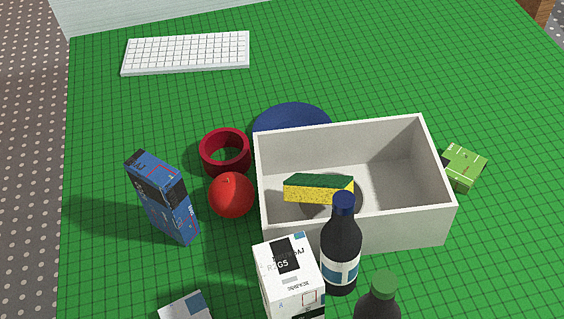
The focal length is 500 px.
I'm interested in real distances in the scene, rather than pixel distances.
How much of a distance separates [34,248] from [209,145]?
129.5 centimetres

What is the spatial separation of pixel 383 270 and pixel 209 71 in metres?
0.74

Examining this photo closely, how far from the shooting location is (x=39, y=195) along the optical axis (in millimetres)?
2097

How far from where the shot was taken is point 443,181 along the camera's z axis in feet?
2.60

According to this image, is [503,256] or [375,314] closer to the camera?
[375,314]

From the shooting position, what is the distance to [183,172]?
98.6 cm

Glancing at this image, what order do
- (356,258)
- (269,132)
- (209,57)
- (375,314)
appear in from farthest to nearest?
(209,57), (269,132), (356,258), (375,314)

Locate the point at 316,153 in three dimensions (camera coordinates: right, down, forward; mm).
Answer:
(64, -10, 932)

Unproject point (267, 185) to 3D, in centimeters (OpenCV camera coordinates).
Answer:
(-2.7, 5.0, 95.0)

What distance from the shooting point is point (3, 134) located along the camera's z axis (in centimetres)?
233.4

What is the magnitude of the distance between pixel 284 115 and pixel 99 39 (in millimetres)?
561

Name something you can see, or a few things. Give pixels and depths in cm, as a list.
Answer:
- box (462, 167): 92.1 cm
- bottle (340, 246): 69.1 cm

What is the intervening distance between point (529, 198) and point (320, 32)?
622mm

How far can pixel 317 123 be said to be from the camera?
3.398 feet

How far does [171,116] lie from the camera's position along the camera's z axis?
42.74 inches

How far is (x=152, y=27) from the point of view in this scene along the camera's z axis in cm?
129.6

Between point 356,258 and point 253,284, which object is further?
point 253,284

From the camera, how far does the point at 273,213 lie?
91.0cm
